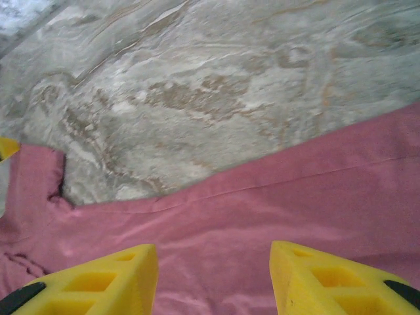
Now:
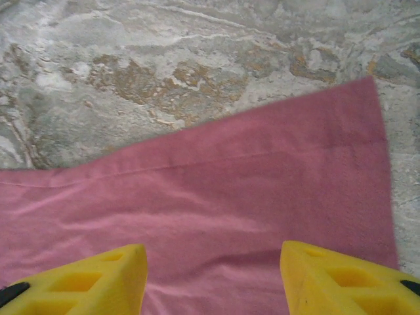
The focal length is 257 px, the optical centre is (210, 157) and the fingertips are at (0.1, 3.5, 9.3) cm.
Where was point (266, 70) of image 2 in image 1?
[262, 69]
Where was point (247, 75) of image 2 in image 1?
[250, 75]
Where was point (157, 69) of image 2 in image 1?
[190, 84]
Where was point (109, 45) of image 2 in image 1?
[160, 76]
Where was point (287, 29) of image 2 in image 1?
[273, 41]
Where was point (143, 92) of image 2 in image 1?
[182, 101]
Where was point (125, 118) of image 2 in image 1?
[171, 121]
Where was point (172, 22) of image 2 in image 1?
[199, 53]
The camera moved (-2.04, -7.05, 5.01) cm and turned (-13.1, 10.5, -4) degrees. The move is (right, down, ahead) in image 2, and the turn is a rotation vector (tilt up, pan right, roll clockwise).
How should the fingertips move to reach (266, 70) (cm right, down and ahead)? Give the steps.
In image 1: (262, 69)
Lens distortion: small
Corrected for the turn = (262, 69) rotated by (13.1, -10.5, 4) degrees = (226, 2)
Parallax in y = 2 - 70 = -68 px
Pixels from centre = 2 - 157 = -155 px
Depth = (focal length * move down - pixels from centre * move ahead) / parallax = (257 * (-7.05) - (-155) * 5.01) / (-68) = (-1811.85 - (-776.55)) / (-68) = -1035.3 / (-68) = 15.2 cm
Right of the camera = (x - centre x) * depth / focal length = (266 - 210) * 15.2 / 257 = 3.3 cm
Down from the camera = (y - centre y) * depth / focal length = (70 - 157) * 15.2 / 257 = -5.1 cm
Offset = (right, down, depth) - fingertips = (3.3, -5.1, 15.2) - (0.1, 3.5, 9.3) = (3.2, -8.6, 5.9) cm
Between the fingers? no
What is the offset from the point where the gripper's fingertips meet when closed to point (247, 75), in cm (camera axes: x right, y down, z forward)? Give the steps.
In image 1: (250, 75)
Lens distortion: small
Corrected for the turn = (250, 75) rotated by (13.1, -10.5, 4) degrees = (212, 7)
Parallax in y = 7 - 75 = -68 px
Pixels from centre = 7 - 157 = -150 px
Depth = (focal length * move down - pixels from centre * move ahead) / parallax = (257 * (-7.05) - (-150) * 5.01) / (-68) = (-1811.85 - (-751.5)) / (-68) = -1060.35 / (-68) = 15.6 cm
Right of the camera = (x - centre x) * depth / focal length = (247 - 210) * 15.6 / 257 = 2.2 cm
Down from the camera = (y - centre y) * depth / focal length = (75 - 157) * 15.6 / 257 = -5.0 cm
Offset = (right, down, depth) - fingertips = (2.2, -5.0, 15.6) - (0.1, 3.5, 9.3) = (2.1, -8.5, 6.3) cm
Between the fingers? no
